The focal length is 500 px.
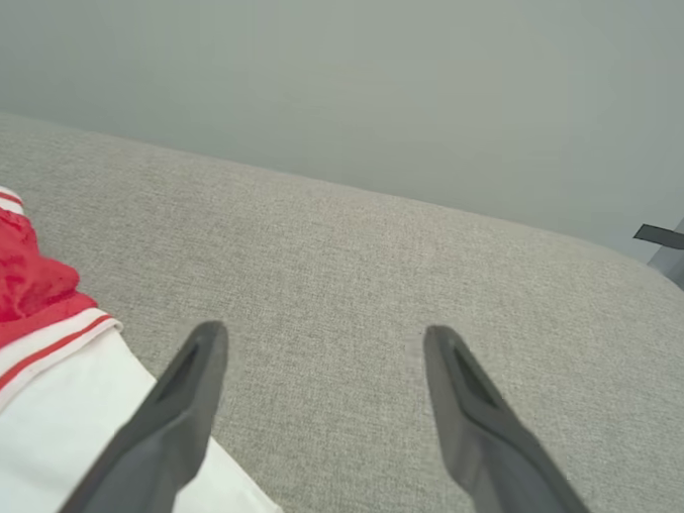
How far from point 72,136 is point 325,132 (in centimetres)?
27.9

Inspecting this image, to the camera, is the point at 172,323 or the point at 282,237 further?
the point at 282,237

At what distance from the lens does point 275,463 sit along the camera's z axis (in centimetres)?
17.9

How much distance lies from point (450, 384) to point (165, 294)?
0.177 m

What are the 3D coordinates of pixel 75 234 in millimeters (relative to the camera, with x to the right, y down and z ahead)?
(-140, -11, 251)

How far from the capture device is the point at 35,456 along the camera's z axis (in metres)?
0.146

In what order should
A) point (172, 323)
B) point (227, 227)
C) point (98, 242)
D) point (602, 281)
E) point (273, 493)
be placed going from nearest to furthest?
point (273, 493) < point (172, 323) < point (98, 242) < point (227, 227) < point (602, 281)

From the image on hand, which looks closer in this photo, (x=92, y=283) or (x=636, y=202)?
(x=92, y=283)

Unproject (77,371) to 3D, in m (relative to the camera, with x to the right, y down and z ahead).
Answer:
(-0.099, 0.043, 0.174)

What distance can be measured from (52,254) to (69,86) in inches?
16.63

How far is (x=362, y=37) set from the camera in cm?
50.1

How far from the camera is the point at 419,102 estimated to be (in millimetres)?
532

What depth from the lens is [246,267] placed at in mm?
264

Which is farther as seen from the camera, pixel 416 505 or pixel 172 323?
pixel 172 323

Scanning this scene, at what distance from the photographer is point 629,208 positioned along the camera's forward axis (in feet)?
1.890

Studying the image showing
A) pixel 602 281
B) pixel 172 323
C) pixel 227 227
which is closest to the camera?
pixel 172 323

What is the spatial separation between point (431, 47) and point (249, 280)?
13.84 inches

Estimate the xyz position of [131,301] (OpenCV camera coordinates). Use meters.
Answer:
(-0.098, 0.021, 0.223)

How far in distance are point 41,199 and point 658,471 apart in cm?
34.1

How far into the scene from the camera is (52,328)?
0.599 ft

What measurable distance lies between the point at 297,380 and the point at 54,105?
0.547 metres

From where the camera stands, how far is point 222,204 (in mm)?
315

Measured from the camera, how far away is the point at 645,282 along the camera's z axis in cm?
37.2
